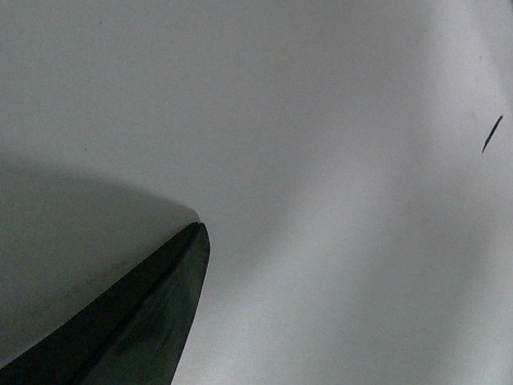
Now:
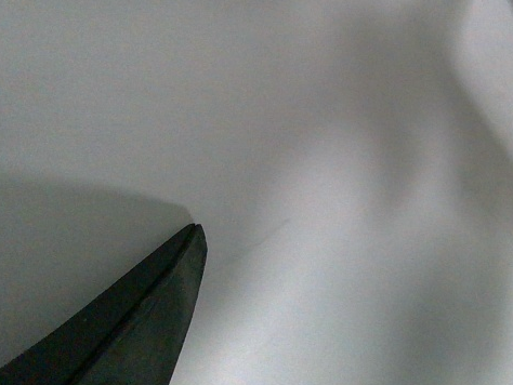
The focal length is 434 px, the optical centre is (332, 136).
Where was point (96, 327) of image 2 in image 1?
on the gripper
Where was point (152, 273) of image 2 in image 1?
on the gripper
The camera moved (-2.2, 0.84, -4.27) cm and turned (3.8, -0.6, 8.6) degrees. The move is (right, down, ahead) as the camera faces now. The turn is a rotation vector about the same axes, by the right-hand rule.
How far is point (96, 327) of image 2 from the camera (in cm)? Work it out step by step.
Same point in image 1: it moves with the camera, so can't triangulate
Depth ≈ 6.8 cm
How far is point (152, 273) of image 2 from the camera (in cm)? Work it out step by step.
Same point in image 1: it moves with the camera, so can't triangulate
Depth ≈ 7.8 cm
